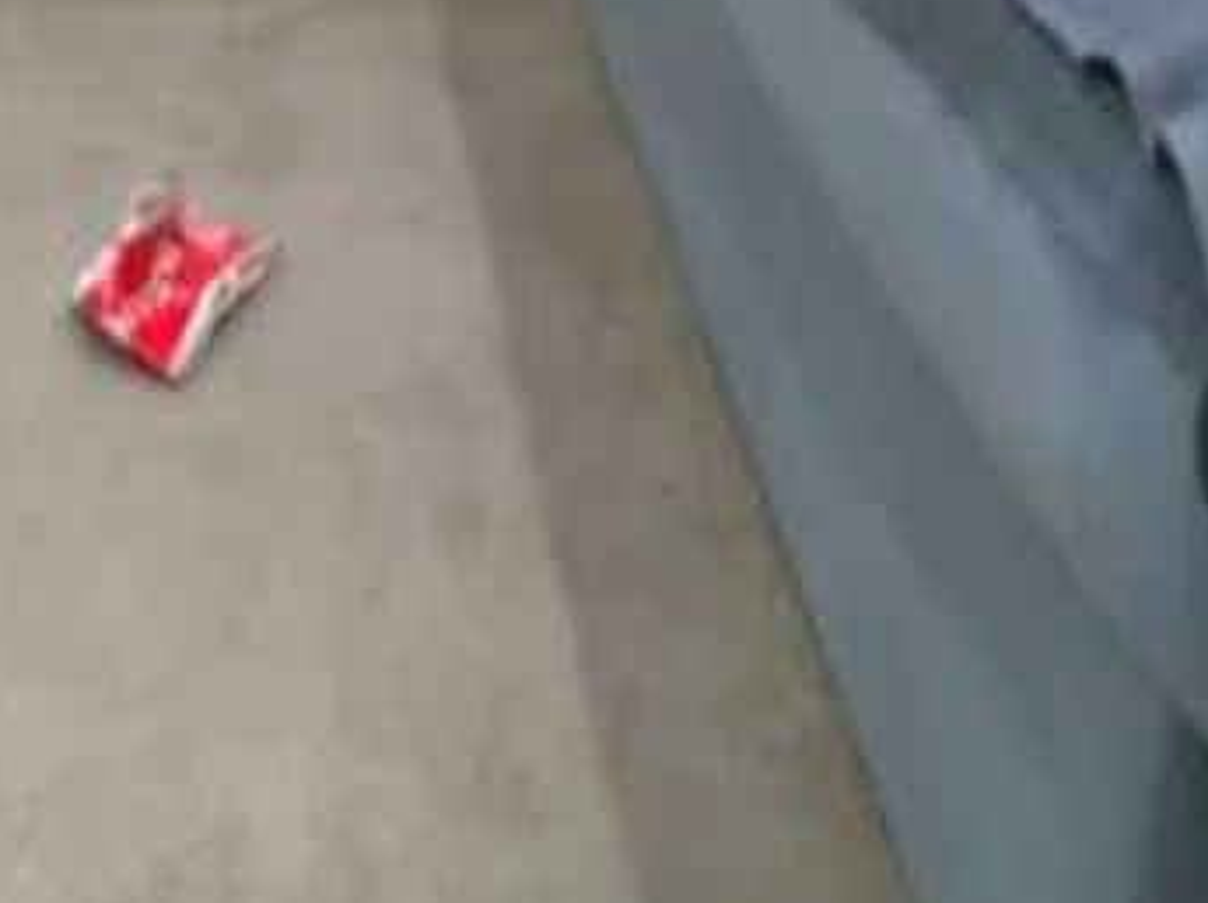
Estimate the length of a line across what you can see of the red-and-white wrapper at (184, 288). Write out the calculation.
Real span ≈ 7.9 cm
Endpoints: (114, 238), (225, 317)
Apparent span = √((225 - 114)² + (317 - 238)²) = 136 px
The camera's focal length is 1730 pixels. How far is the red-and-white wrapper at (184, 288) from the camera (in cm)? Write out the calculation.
Distance from the camera = focal length · real span / apparent span = 1730 · 7.9 / 136 = 100.5 cm
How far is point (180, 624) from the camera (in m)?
0.840
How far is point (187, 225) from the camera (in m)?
1.139
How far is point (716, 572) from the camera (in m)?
0.875
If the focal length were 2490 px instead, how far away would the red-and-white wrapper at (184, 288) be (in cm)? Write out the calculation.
Distance from the camera = focal length · real span / apparent span = 2490 · 7.9 / 136 = 144.6 cm
